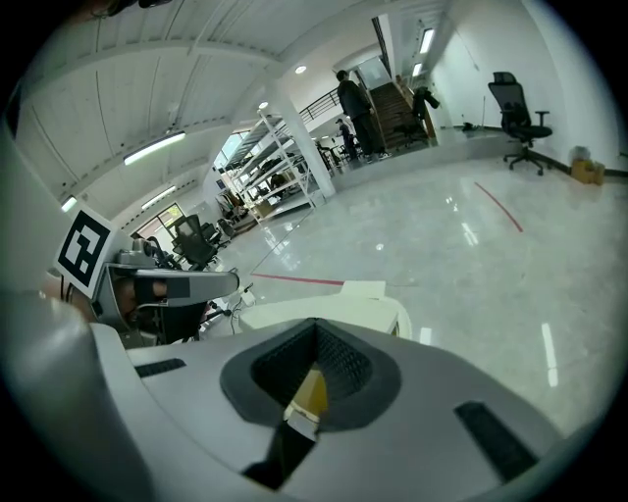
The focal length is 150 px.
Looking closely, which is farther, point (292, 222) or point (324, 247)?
point (292, 222)

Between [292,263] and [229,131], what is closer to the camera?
[292,263]

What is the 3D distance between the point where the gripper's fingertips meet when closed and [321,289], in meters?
0.855

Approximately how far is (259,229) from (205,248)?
6.278ft

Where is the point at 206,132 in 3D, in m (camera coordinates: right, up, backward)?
(-2.696, 2.865, -2.570)

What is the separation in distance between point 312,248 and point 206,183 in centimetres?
630.5

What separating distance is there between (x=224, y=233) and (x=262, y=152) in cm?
343.7

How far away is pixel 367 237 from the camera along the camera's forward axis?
1151mm

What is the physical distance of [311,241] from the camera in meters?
1.583

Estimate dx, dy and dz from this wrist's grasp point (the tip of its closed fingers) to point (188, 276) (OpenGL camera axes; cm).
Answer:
(-11.7, 2.6, -1.0)

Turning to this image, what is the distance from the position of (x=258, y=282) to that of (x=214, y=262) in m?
2.663

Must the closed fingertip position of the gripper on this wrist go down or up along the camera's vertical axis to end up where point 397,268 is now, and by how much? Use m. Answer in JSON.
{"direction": "down", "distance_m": 0.054}

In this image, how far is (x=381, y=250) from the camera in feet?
3.138

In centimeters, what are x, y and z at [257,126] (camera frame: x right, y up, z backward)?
(-102.8, 214.4, -205.7)

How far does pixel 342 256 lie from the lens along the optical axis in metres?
1.114

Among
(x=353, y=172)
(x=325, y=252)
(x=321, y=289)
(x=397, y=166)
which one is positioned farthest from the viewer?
(x=353, y=172)

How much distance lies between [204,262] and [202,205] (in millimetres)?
5050

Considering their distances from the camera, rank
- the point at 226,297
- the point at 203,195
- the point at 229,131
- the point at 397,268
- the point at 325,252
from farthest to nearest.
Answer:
the point at 203,195 > the point at 229,131 > the point at 226,297 > the point at 325,252 > the point at 397,268

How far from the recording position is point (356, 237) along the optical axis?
4.024ft

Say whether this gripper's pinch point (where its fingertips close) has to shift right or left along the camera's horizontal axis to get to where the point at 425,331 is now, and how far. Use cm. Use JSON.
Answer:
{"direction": "right", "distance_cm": 43.3}

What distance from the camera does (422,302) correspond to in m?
0.554

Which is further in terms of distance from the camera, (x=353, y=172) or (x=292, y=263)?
(x=353, y=172)

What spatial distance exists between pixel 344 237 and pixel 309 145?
2.154m

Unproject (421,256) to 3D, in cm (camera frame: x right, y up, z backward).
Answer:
(60.2, -4.1, -74.6)

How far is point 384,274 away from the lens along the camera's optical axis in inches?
31.23

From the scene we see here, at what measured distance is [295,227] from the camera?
2219 mm

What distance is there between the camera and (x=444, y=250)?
68.5 cm
